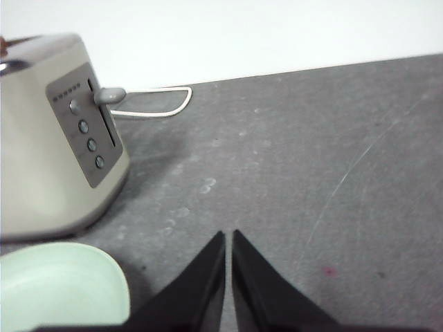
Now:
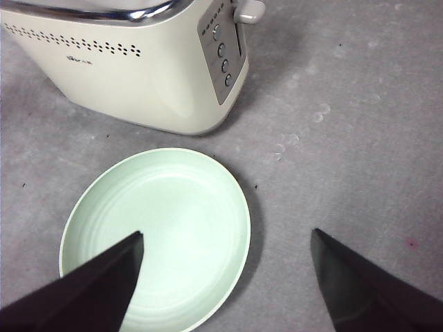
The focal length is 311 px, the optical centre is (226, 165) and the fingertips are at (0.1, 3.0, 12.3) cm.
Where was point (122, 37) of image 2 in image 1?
out of view
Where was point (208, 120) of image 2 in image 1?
[78, 206]
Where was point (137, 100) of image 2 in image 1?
out of view
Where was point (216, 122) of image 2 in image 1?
[90, 210]
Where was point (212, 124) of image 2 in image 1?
[85, 211]
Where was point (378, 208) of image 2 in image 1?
[282, 248]
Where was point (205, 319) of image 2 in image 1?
out of view
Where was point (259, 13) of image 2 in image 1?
[118, 93]
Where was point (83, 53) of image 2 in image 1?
out of view
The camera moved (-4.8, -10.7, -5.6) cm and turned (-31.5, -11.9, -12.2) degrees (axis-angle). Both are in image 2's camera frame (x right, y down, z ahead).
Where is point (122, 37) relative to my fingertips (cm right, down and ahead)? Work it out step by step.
In image 1: out of view, so can't triangulate
Depth ≈ 26.3 cm
Right of the camera = (x - centre x) × depth / focal length = (122 - 226) × 26.3 / 311 = -8.8 cm
Down from the camera = (y - centre y) × depth / focal length = (37 - 165) × 26.3 / 311 = -10.8 cm
From the fingertips = (right, down, depth) - fingertips = (-8.8, -10.8, 26.3) - (0.1, 3.0, 12.3) = (-8.9, -13.8, 14.0) cm
Between the fingers? no
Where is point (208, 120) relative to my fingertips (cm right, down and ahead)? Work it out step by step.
In image 1: (78, 206)
Lens distortion: small
Without the rotation = (78, 206) rotated by (31.5, 11.9, 12.2) degrees = (154, 3)
Disparity in y = 3 - 120 = -117 px
Pixels from centre = 3 - 165 = -162 px
Depth = (focal length × move down - pixels from centre × move ahead) / disparity = (311 × (-10.7) - (-162) × (-5.6)) / (-117) = (-3327.7 - 907.2) / (-117) = -4234.9 / (-117) = 36.2 cm
Right of the camera = (x - centre x) × depth / focal length = (208 - 226) × 36.2 / 311 = -2.1 cm
Down from the camera = (y - centre y) × depth / focal length = (120 - 165) × 36.2 / 311 = -5.2 cm
From the fingertips = (right, down, depth) - fingertips = (-2.1, -5.2, 36.2) - (0.1, 3.0, 12.3) = (-2.2, -8.2, 23.9) cm
Between the fingers? no
